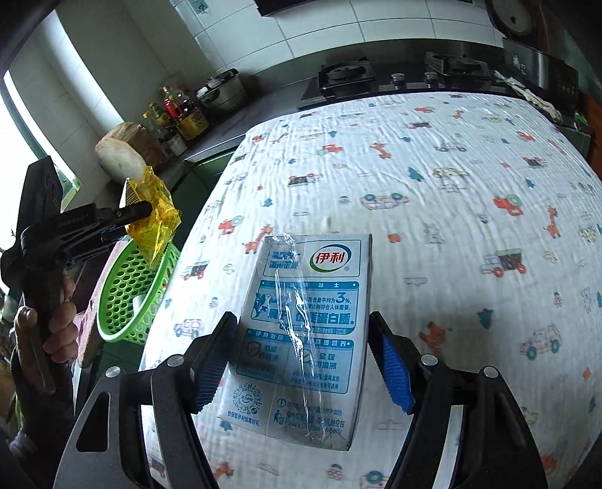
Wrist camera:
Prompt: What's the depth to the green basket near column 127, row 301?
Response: 45 centimeters

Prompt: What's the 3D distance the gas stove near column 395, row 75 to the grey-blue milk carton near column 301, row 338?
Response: 74 centimeters

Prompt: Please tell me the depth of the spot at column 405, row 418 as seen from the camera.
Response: 13 centimeters

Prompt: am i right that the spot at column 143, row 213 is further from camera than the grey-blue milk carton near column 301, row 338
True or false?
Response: True

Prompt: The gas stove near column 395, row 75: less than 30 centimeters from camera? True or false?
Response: False

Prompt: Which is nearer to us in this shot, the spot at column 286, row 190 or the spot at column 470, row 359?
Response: The spot at column 470, row 359

